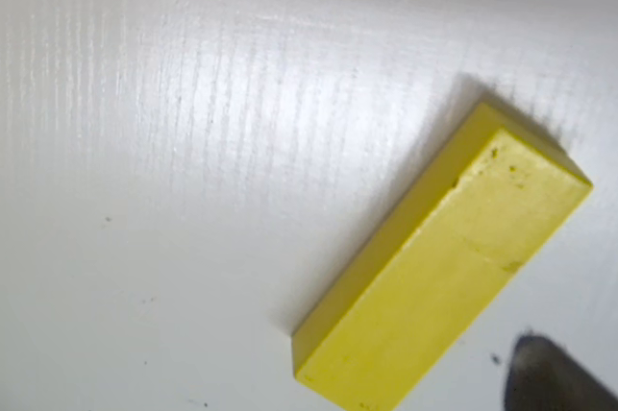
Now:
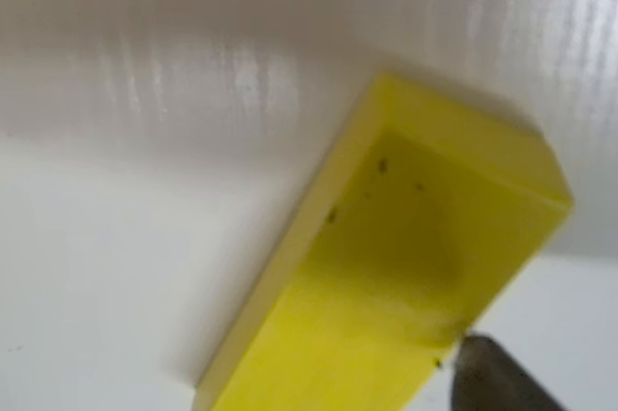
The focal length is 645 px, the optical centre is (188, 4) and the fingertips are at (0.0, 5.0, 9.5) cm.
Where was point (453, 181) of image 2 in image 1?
[529, 164]
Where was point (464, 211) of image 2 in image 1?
[532, 185]
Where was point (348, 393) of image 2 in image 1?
[432, 317]
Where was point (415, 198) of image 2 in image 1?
[506, 173]
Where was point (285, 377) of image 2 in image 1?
[391, 306]
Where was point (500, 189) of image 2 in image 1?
[553, 173]
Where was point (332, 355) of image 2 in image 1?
[427, 287]
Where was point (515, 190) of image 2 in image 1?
[561, 175]
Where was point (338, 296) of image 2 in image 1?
[443, 243]
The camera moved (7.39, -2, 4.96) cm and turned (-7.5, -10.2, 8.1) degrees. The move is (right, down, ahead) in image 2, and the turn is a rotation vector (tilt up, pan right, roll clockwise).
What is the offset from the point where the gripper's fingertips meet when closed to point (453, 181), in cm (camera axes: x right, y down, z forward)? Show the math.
Match in image 1: (529, 164)
Lens distortion: small
Without the rotation = (529, 164) rotated by (7.5, 10.2, -8.1) degrees = (700, 28)
Disparity in x = 700 - 453 = 247 px
Pixels from centre = 700 - 188 = 512 px
Depth = (focal length * move right - pixels from centre * move ahead) / disparity = (645 * 7.39 - 512 * 4.96) / 247 = (4766.55 - 2539.52) / 247 = 2227.03 / 247 = 9.0 cm
Right of the camera ~ 3.7 cm
Down from the camera ~ 2.3 cm
From the fingertips = (right, down, depth) - fingertips = (3.7, 2.3, 9.0) - (0.0, 5.0, 9.5) = (3.7, -2.7, -0.5) cm
Would closing now pinch that exact spot? no
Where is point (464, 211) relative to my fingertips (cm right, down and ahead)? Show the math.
Match in image 1: (532, 185)
Lens distortion: small
Without the rotation = (532, 185) rotated by (7.5, 10.2, -8.1) degrees = (705, 50)
Disparity in x = 705 - 464 = 241 px
Pixels from centre = 705 - 188 = 517 px
Depth = (focal length * move right - pixels from centre * move ahead) / disparity = (645 * 7.39 - 517 * 4.96) / 241 = (4766.55 - 2564.32) / 241 = 2202.23 / 241 = 9.1 cm
Right of the camera = (x - centre x) * depth / focal length = (464 - 188) * 9.1 / 645 = 3.9 cm
Down from the camera = (y - centre y) * depth / focal length = (211 - 4) * 9.1 / 645 = 2.9 cm
From the fingertips = (right, down, depth) - fingertips = (3.9, 2.9, 9.1) - (0.0, 5.0, 9.5) = (3.9, -2.1, -0.4) cm
Would closing now pinch that exact spot? no
